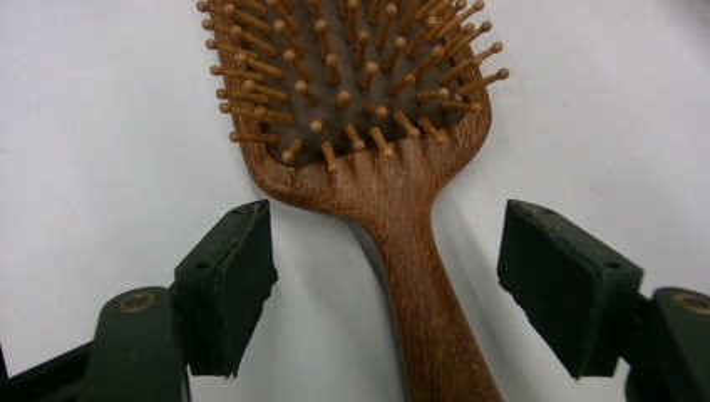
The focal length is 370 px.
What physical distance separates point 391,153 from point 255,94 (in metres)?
0.041

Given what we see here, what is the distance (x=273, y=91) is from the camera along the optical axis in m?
0.093

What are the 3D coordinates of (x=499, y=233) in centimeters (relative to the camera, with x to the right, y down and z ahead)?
(4.9, 1.1, 12.2)

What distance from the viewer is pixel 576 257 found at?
0.219 feet

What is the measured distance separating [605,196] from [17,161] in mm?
206

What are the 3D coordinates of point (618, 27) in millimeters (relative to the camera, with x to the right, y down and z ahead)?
(104, -68, 142)

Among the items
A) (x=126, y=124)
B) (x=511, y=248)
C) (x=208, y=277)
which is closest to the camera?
(x=208, y=277)

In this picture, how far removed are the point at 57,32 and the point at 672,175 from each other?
23.5 centimetres

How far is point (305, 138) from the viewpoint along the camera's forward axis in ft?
0.356

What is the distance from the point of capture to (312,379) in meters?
0.111

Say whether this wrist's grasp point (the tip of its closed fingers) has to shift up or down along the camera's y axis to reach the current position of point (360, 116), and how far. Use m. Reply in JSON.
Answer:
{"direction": "up", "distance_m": 0.032}

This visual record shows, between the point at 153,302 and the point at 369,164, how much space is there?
69mm

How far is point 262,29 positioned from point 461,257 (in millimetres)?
91

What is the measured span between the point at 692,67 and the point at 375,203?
0.136 metres

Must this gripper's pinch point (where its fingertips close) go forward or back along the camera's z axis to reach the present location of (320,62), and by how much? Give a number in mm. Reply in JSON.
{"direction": "back", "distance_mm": 18}

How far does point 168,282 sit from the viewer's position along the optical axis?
11.8 cm

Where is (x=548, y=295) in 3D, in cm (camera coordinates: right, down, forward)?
(4.0, 2.0, 7.4)

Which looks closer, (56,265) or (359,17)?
(359,17)

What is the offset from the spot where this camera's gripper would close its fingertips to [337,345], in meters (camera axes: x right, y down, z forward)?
(-0.014, 0.039, 0.000)

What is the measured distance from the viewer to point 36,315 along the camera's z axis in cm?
11.5

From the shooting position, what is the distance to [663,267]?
120 mm

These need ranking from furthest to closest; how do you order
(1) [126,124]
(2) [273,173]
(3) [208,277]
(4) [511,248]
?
(1) [126,124], (2) [273,173], (4) [511,248], (3) [208,277]

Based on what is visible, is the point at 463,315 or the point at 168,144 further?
the point at 168,144

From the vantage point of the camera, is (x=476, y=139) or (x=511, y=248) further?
(x=476, y=139)

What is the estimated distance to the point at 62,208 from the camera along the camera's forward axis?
0.124 meters

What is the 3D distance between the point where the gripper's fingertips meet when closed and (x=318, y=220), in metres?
0.023

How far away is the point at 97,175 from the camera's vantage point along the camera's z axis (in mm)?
127
